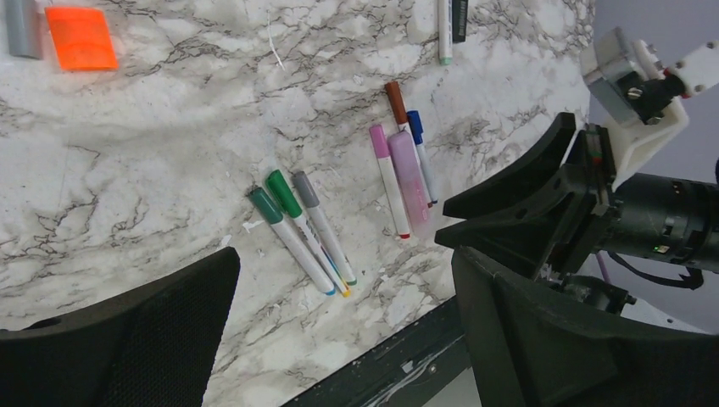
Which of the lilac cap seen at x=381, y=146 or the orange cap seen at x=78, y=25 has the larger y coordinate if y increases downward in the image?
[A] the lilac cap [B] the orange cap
A
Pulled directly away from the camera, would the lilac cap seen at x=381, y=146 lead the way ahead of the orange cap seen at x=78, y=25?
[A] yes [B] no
A
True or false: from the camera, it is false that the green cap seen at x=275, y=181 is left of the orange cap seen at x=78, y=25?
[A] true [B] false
A
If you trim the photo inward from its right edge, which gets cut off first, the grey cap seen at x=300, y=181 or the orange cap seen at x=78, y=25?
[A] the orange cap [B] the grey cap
B
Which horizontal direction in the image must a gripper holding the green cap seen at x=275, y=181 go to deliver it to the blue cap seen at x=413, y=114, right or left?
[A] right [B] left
A
